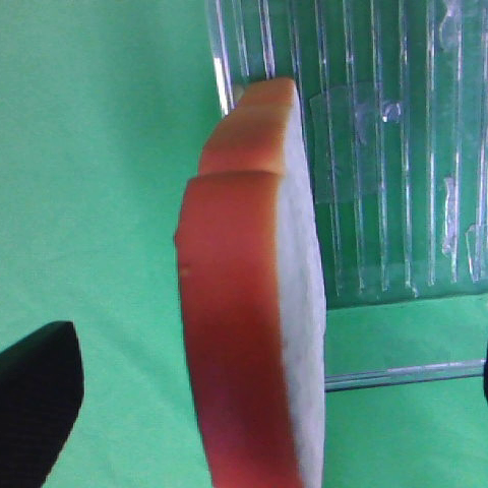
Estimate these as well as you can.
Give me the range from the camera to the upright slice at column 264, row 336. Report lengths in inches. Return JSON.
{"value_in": 3.7}
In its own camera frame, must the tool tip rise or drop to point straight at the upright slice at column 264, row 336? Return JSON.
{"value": "up"}
